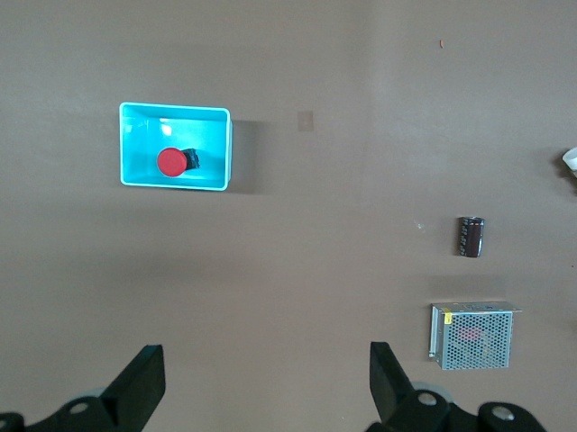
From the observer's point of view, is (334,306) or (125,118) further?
(334,306)

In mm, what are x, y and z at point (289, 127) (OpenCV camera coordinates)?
(-2, -141, 532)

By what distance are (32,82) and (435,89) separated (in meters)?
0.60

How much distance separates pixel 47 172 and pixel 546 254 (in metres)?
0.81

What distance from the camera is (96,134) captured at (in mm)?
528

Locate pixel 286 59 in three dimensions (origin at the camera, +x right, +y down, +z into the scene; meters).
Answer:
(-0.008, -0.238, 0.516)

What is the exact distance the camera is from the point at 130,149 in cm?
48.7

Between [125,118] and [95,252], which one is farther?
[95,252]

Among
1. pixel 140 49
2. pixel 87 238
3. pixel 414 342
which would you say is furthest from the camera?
pixel 414 342

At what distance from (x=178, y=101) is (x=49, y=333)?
0.44 m

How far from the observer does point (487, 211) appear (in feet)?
1.83

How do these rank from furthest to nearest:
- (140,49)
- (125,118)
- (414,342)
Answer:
(414,342) > (140,49) > (125,118)

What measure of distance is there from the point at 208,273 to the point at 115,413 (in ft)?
1.52

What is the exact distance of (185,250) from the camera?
0.56 meters

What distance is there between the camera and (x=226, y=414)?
24.06 inches

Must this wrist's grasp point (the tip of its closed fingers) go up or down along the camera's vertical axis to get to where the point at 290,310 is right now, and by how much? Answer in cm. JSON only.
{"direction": "down", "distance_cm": 8.8}

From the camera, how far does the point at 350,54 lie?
516 millimetres

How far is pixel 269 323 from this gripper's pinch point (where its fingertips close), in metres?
0.44

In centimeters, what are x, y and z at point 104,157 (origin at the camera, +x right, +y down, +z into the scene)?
(-28.8, -9.7, 53.4)

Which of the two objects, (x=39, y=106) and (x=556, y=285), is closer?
(x=39, y=106)

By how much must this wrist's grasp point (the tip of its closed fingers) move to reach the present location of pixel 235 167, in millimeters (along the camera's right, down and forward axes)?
(-76, -143, 377)

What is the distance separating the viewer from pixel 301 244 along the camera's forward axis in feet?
1.85

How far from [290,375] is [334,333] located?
10.8 centimetres

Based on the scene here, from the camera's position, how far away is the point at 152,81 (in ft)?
1.70

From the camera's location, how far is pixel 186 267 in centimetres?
56.6

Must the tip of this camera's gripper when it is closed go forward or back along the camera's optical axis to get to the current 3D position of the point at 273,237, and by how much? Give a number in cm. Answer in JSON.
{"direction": "forward", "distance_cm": 39.6}

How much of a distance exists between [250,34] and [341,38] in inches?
5.27
